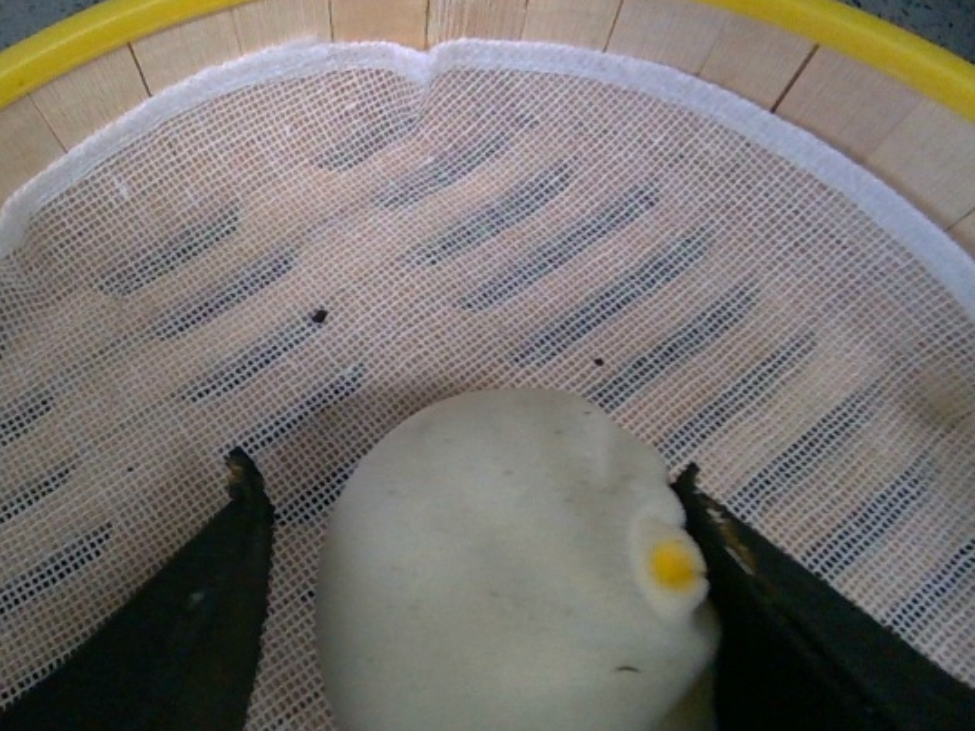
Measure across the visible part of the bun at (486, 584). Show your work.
Real size ≈ 4.3 cm
Edge pixels: (318, 584), (707, 584)
Size in the image = 707 − 318 = 389 px
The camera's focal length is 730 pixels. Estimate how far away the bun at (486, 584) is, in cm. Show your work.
Distance from the camera = focal length × real size ÷ size in the image = 730 × 4.3 ÷ 389 = 8.1 cm
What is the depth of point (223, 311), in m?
0.132
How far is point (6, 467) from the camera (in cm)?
11.8
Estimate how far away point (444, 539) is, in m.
0.078
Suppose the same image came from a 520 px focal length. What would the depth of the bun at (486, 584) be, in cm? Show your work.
Distance from the camera = focal length × real size ÷ size in the image = 520 × 4.3 ÷ 389 = 5.7 cm
